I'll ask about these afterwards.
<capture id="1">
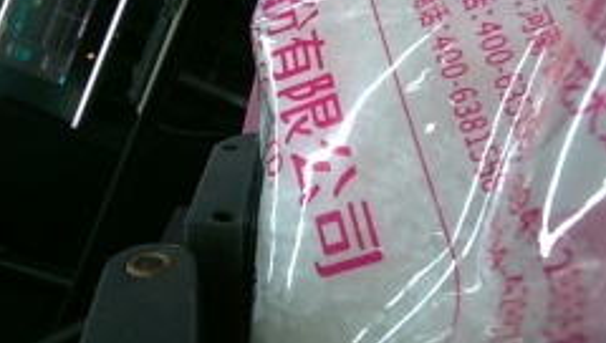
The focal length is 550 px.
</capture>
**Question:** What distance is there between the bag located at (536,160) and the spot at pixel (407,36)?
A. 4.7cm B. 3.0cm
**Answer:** B. 3.0cm

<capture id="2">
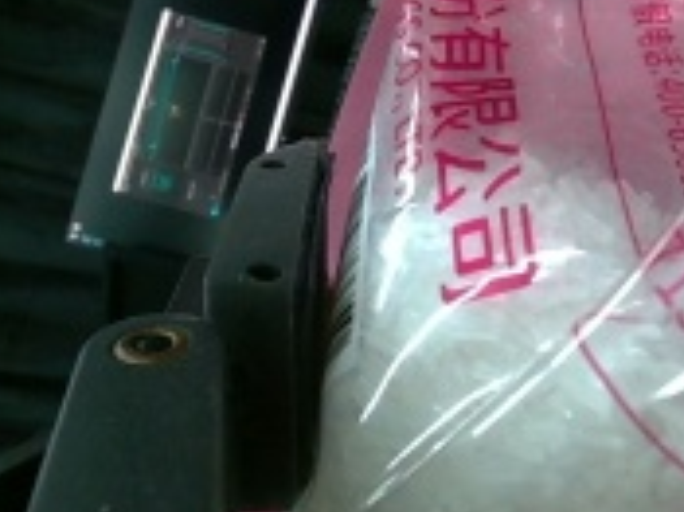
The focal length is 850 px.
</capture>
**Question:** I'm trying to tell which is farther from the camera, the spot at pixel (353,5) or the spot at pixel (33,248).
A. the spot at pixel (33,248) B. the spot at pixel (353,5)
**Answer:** A. the spot at pixel (33,248)

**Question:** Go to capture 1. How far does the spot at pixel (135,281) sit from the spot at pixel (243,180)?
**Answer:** 3.0cm

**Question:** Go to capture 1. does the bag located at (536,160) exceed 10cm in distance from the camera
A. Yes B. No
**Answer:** B. No

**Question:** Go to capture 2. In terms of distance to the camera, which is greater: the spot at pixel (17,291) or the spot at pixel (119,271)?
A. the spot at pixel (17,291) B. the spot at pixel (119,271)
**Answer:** A. the spot at pixel (17,291)

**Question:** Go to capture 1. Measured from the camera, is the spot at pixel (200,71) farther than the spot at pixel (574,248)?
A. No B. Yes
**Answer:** B. Yes

